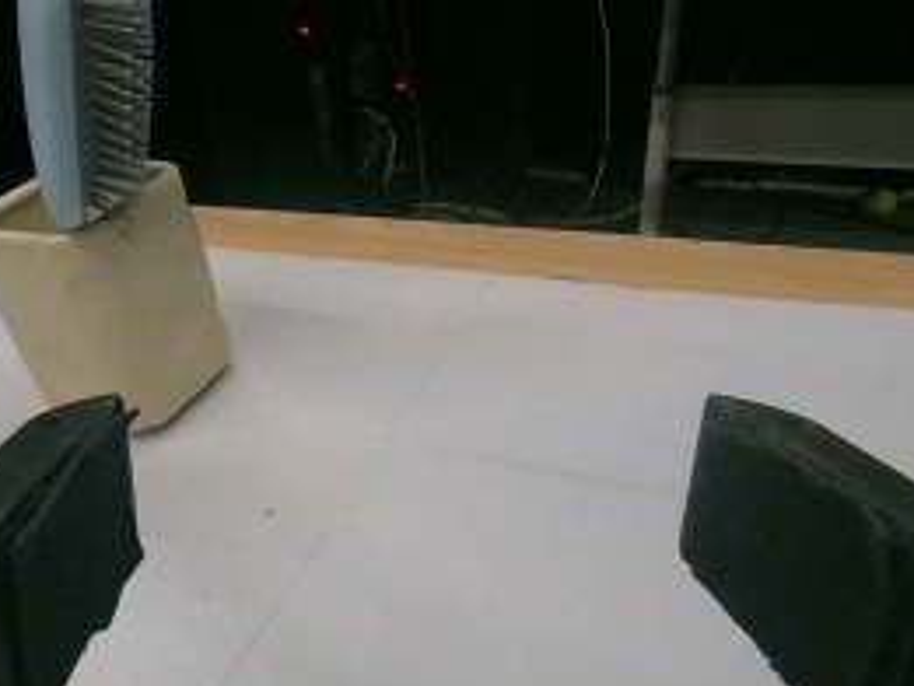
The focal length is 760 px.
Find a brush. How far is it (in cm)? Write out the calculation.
Position in the image: (85, 36)
Edges: (29, 115), (148, 115)
Size in pixels = 148 - 29 = 119 px
Actual size ≈ 4.0 cm
Distance from the camera = focal length · actual size / size in pixels = 760 · 4.0 / 119 = 25.5 cm
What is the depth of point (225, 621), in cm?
27.6
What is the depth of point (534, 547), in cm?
27.9
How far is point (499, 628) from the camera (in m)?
0.256
